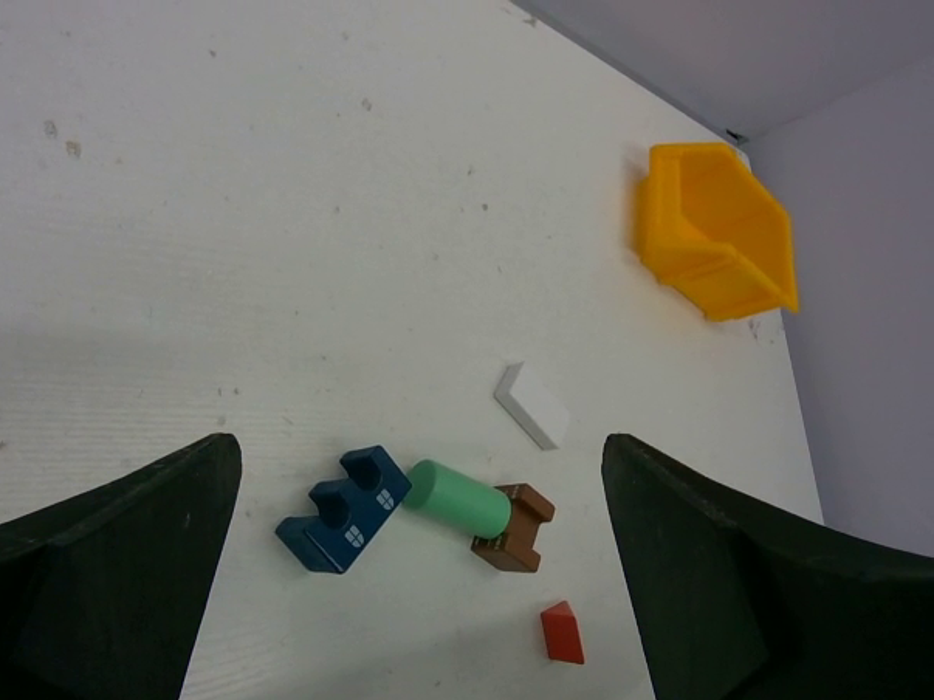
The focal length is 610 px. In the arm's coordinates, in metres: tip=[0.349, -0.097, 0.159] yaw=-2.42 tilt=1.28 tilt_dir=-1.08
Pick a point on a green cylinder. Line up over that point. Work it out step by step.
Green cylinder: at (449, 496)
Where the gripper would land: (201, 528)
Offset right in the image ≈ 0.120 m
Offset up in the image ≈ 0.023 m
Image right, in the arm's axes = (cos(yaw), sin(yaw)) = (cos(-2.42), sin(-2.42)) = (-0.751, -0.661)
Image up, in the arm's axes = (-sin(yaw), cos(yaw)) = (0.661, -0.751)
Move = offset right × image right + offset up × image up = 0.120 × (-0.751, -0.661) + 0.023 × (0.661, -0.751) = (-0.075, -0.097) m
Target = tip + move = (0.349, -0.097) + (-0.075, -0.097) = (0.274, -0.194) m
Distance to move = √((-0.075)² + (-0.097)²) = 0.123 m
Already lined up (within 0.02 m)? 0.123 ≥ 0.02, so no
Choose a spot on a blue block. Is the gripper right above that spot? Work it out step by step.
Blue block: at (353, 504)
Where the gripper would land: (201, 528)
Offset right in the image ≈ 0.059 m
Offset up in the image ≈ 0.013 m
Image right, in the arm's axes = (cos(yaw), sin(yaw)) = (cos(-2.42), sin(-2.42)) = (-0.751, -0.661)
Image up, in the arm's axes = (-sin(yaw), cos(yaw)) = (0.661, -0.751)
Move = offset right × image right + offset up × image up = 0.059 × (-0.751, -0.661) + 0.013 × (0.661, -0.751) = (-0.036, -0.049) m
Target = tip + move = (0.349, -0.097) + (-0.036, -0.049) = (0.313, -0.146) m
Distance to move = √((-0.036)² + (-0.049)²) = 0.061 m
Lined up (within 0.02 m)? 0.061 ≥ 0.02, so no
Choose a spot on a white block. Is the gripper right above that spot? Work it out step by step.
White block: at (533, 406)
Where the gripper would land: (201, 528)
Offset right in the image ≈ 0.204 m
Offset up in the image ≈ 0.094 m
Image right, in the arm's axes = (cos(yaw), sin(yaw)) = (cos(-2.42), sin(-2.42)) = (-0.751, -0.661)
Image up, in the arm's axes = (-sin(yaw), cos(yaw)) = (0.661, -0.751)
Move = offset right × image right + offset up × image up = 0.204 × (-0.751, -0.661) + 0.094 × (0.661, -0.751) = (-0.091, -0.205) m
Target = tip + move = (0.349, -0.097) + (-0.091, -0.205) = (0.258, -0.302) m
Distance to move = √((-0.091)² + (-0.205)²) = 0.224 m
Lined up (within 0.02 m)? 0.224 ≥ 0.02, so no
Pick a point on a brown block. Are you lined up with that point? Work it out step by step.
Brown block: at (511, 553)
Where the gripper would land: (201, 528)
Offset right in the image ≈ 0.168 m
Offset up in the image ≈ -0.004 m
Image right, in the arm's axes = (cos(yaw), sin(yaw)) = (cos(-2.42), sin(-2.42)) = (-0.751, -0.661)
Image up, in the arm's axes = (-sin(yaw), cos(yaw)) = (0.661, -0.751)
Move = offset right × image right + offset up × image up = 0.168 × (-0.751, -0.661) + (-0.004) × (0.661, -0.751) = (-0.129, -0.108) m
Target = tip + move = (0.349, -0.097) + (-0.129, -0.108) = (0.220, -0.205) m
Distance to move = √((-0.129)² + (-0.108)²) = 0.168 m
Lined up (within 0.02 m)? 0.168 ≥ 0.02, so no
